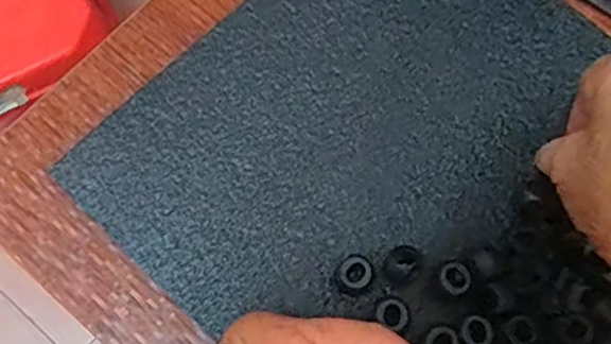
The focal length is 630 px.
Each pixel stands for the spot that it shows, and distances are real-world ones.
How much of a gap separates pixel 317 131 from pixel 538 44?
126 millimetres

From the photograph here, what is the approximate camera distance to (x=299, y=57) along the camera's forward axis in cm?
32.0

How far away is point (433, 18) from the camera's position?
1.081 feet

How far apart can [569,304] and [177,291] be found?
17.2 centimetres

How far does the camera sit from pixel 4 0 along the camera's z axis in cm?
65.7

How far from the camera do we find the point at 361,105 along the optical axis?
0.31 metres

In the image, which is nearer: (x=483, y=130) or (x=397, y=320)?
(x=397, y=320)

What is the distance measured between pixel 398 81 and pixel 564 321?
0.14 metres

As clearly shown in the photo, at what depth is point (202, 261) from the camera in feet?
0.93

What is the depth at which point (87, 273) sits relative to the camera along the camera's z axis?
291 millimetres

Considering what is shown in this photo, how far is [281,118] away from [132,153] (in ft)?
0.24

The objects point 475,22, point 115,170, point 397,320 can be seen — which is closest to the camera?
point 397,320

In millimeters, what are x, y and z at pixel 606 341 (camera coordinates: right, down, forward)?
(127, 72, 265)

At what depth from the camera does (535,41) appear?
0.33 meters

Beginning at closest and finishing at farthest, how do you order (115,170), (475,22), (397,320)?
(397,320)
(115,170)
(475,22)

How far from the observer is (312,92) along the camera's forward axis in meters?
0.31

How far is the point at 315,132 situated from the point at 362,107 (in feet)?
0.09

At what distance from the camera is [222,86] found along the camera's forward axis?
0.31m

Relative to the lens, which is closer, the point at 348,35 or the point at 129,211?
the point at 129,211

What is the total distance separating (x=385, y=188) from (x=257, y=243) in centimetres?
6.7

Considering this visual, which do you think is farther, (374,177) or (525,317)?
(374,177)

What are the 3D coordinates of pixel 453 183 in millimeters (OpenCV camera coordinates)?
(71, 5, 302)

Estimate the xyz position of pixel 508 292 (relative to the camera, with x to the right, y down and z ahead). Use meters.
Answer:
(0.088, 0.052, 0.273)
